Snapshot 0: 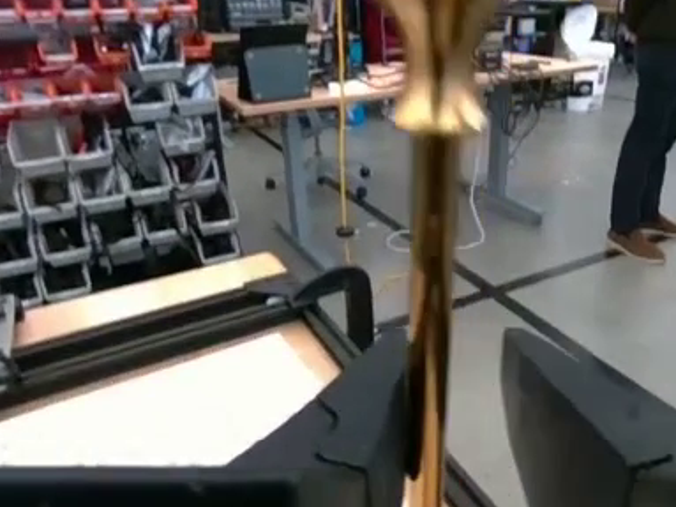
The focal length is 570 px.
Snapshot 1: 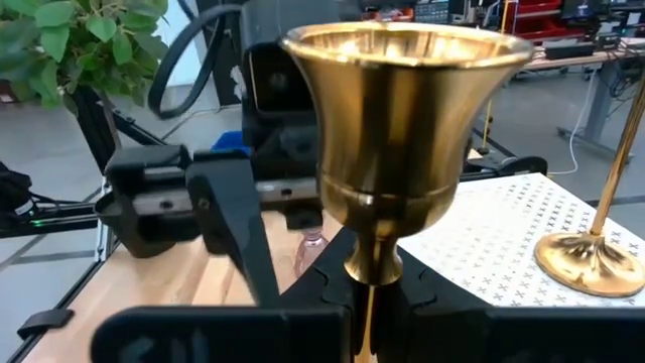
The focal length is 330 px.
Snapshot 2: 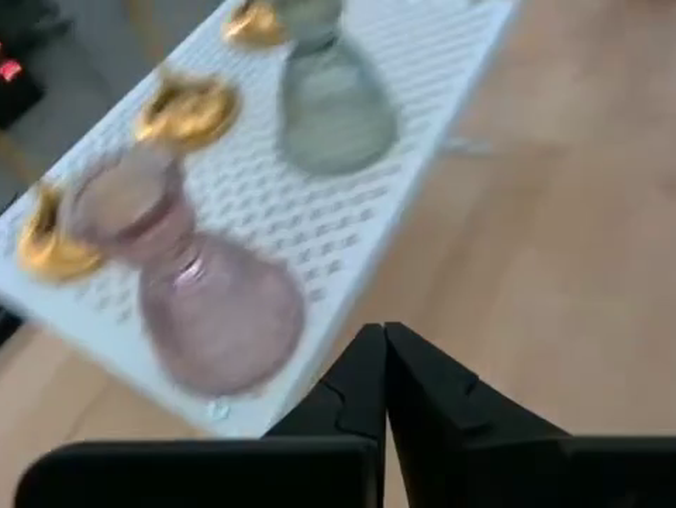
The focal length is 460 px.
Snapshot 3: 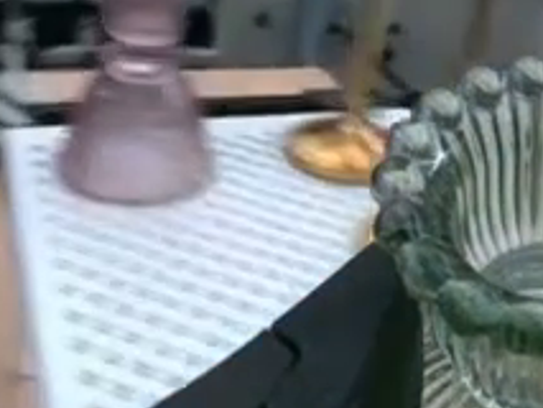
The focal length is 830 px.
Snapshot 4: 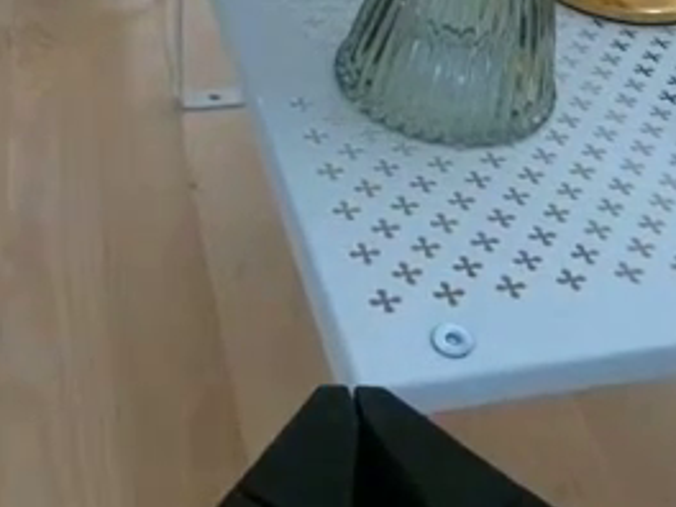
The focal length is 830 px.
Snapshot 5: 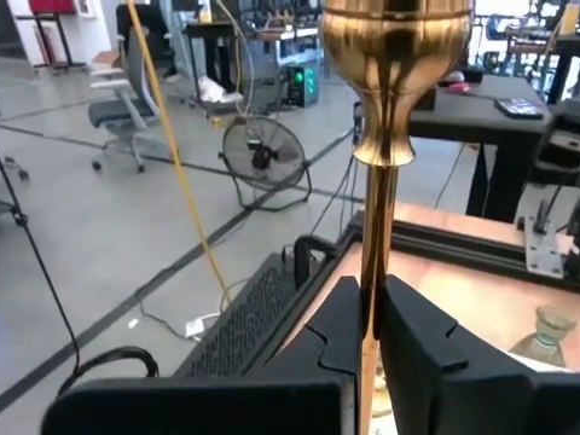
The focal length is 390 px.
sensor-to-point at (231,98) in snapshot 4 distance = 48 cm.
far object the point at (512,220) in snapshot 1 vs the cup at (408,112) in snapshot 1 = The point at (512,220) in snapshot 1.
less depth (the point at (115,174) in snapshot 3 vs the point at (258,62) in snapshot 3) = The point at (115,174) in snapshot 3.
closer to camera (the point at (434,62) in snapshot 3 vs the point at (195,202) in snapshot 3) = The point at (195,202) in snapshot 3.
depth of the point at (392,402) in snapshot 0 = 7 cm.
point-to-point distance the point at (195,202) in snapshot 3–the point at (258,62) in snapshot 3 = 280 cm.
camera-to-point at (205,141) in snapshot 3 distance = 39 cm.
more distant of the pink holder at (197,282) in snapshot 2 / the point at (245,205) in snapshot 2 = The point at (245,205) in snapshot 2.
